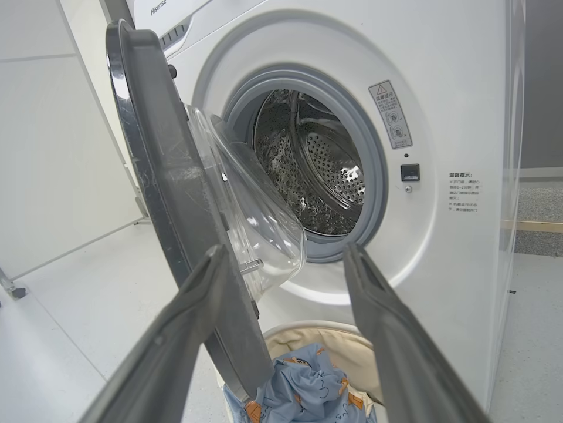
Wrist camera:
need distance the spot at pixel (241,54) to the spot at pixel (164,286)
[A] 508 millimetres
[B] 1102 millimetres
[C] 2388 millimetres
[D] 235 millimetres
B
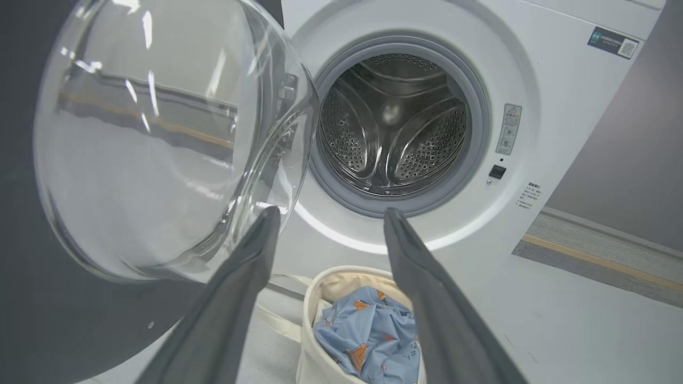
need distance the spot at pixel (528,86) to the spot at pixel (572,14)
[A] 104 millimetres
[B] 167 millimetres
A
